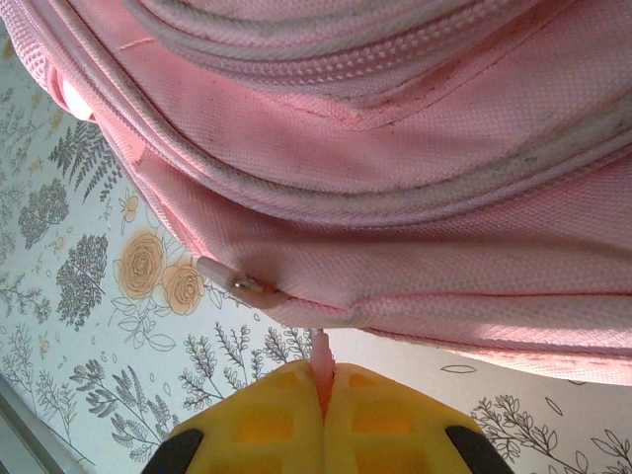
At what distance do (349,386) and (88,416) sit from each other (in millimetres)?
208

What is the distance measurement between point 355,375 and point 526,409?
0.069 m

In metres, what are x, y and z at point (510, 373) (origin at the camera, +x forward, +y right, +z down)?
(0.121, 0.061, 0.043)

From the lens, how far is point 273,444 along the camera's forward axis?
6.0 centimetres

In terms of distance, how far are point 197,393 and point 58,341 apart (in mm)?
130

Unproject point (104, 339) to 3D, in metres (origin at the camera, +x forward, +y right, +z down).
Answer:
(0.226, -0.127, 0.060)

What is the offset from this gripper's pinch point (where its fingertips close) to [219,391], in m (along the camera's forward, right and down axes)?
(0.082, -0.046, 0.035)

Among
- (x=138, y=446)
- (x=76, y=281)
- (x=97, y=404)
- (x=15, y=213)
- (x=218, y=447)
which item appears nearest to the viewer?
(x=218, y=447)

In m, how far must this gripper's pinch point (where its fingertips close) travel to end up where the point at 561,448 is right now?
0.076

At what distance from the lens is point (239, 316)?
0.180 m

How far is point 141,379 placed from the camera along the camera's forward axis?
0.663ft

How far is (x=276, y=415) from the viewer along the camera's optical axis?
7.0cm

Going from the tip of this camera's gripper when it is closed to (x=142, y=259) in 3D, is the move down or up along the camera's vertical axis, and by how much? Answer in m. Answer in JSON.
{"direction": "up", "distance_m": 0.022}

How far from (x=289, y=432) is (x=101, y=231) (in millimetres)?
237

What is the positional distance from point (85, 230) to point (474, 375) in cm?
25.7

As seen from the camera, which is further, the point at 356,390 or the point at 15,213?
the point at 15,213

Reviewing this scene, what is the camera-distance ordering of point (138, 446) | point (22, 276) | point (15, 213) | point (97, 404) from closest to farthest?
point (138, 446) → point (97, 404) → point (22, 276) → point (15, 213)

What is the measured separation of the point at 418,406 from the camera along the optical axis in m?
0.069

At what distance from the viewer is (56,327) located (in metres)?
0.253

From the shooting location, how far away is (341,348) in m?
0.151

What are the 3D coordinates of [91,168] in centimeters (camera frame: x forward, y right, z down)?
(27.8, -16.6, -5.0)

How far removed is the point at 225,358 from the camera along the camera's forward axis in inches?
7.01

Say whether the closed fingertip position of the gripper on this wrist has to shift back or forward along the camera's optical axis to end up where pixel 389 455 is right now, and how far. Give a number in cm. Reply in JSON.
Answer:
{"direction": "back", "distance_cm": 3.6}

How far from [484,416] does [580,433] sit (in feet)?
0.084

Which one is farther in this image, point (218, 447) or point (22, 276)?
point (22, 276)

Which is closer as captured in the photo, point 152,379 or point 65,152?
point 152,379

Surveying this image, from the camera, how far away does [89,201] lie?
0.269 meters
